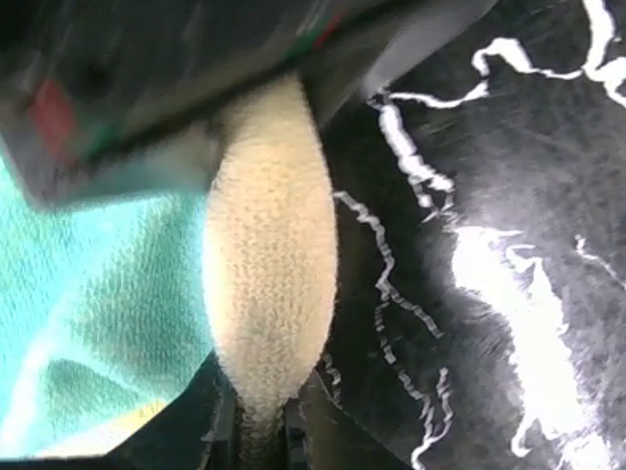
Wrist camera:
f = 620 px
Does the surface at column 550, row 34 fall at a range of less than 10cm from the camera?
No
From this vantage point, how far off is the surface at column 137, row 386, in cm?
Maybe 14.1cm.
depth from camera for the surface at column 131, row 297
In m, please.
Around 0.139m.
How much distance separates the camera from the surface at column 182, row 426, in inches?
Looks like 3.7in.
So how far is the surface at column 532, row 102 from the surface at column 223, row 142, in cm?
My estimate is 8.7cm.
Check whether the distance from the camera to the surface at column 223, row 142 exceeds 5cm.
Yes
